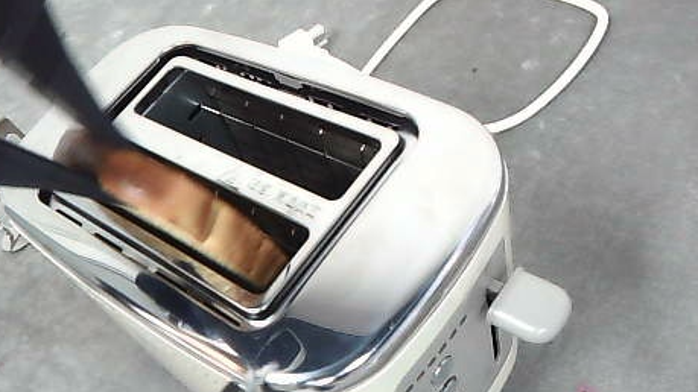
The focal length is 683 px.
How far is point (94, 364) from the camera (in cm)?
51.8
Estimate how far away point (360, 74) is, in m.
0.325
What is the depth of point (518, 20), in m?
0.565
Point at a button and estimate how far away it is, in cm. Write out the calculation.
Location: (531, 309)
Edges: (516, 336), (547, 280)
Size in the image = sqrt((547 - 516)**2 + (336 - 280)**2) = 64 px
True size ~ 2.7 cm
Depth = focal length * true size / size in the image = 683 * 2.7 / 64 = 28.8 cm
